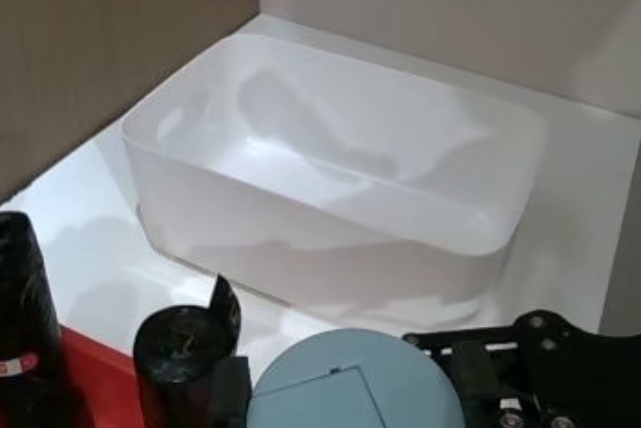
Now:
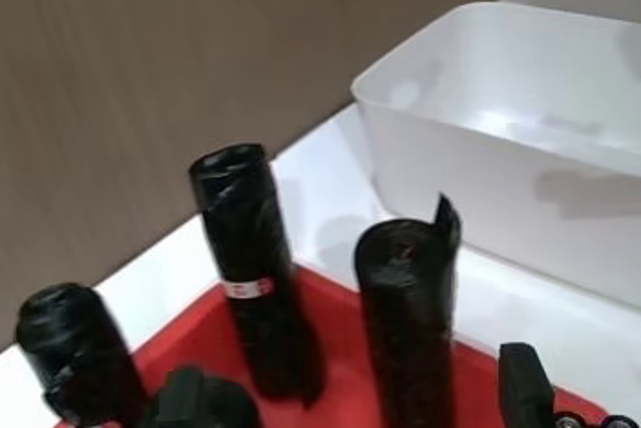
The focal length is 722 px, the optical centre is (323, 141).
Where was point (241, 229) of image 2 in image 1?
[3, 310]
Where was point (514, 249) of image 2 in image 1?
[279, 287]
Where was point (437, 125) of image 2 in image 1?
[208, 173]
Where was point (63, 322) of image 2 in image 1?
out of view
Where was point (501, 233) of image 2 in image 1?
[267, 273]
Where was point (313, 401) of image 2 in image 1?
out of view
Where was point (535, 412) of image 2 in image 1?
on the gripper
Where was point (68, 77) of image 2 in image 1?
out of view
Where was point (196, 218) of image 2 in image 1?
out of view
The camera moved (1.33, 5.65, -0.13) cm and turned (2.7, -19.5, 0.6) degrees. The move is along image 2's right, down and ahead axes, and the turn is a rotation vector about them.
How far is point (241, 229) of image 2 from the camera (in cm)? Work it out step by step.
Match in image 1: (3, 310)
Lens distortion: small
With the camera's turn undone = (3, 310) rotated by (-2.7, 19.5, -0.6) degrees = (267, 333)
Shift in y = 333 - 229 = 104 px
Pixels from centre = 333 - 141 = 192 px
Depth = (focal length * move down - pixels from centre * move ahead) / shift = (722 * 5.65 - 192 * (-0.13)) / 104 = (4079.3 - (-24.96)) / 104 = 4104.26 / 104 = 39.5 cm
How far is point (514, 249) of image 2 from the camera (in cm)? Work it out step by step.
Match in image 1: (279, 287)
Lens distortion: small
With the camera's turn undone = (279, 287) rotated by (-2.7, 19.5, -0.6) degrees = (533, 329)
Shift in y = 329 - 249 = 80 px
Pixels from centre = 329 - 141 = 188 px
Depth = (focal length * move down - pixels from centre * move ahead) / shift = (722 * 5.65 - 188 * (-0.13)) / 80 = (4079.3 - (-24.44)) / 80 = 4103.74 / 80 = 51.3 cm
